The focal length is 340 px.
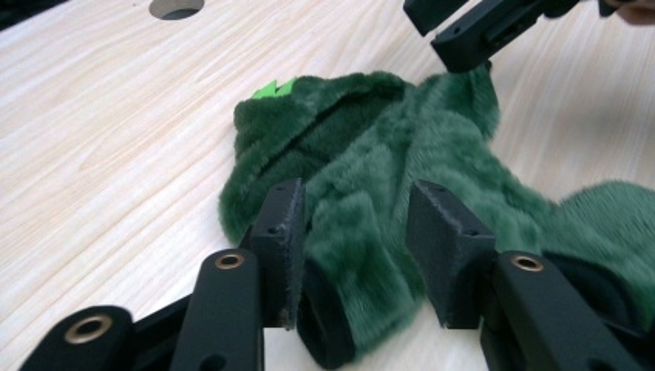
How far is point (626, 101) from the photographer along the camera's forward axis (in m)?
0.249

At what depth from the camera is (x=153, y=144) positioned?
0.221m

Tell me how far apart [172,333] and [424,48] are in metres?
0.280

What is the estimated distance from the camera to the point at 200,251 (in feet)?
0.598

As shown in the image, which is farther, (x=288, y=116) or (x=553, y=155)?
(x=553, y=155)

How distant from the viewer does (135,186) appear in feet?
0.668

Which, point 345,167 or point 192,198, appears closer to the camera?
point 345,167

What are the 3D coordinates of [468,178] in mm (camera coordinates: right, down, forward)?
(63, -3, 150)

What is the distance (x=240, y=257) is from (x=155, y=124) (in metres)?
0.197

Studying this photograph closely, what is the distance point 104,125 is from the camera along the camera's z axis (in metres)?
0.229

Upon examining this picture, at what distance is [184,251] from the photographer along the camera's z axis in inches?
7.17

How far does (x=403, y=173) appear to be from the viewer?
16.2 cm

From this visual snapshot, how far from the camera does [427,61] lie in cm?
27.0

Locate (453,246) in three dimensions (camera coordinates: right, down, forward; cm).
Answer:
(2.8, 1.4, 7.5)

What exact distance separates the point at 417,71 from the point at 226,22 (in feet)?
0.565

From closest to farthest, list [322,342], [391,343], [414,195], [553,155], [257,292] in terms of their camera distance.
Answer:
1. [257,292]
2. [414,195]
3. [322,342]
4. [391,343]
5. [553,155]

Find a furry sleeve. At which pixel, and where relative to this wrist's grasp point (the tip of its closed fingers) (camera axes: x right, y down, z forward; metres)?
(356, 248), offset (0.003, 0.019, 0.030)

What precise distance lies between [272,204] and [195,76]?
0.209m
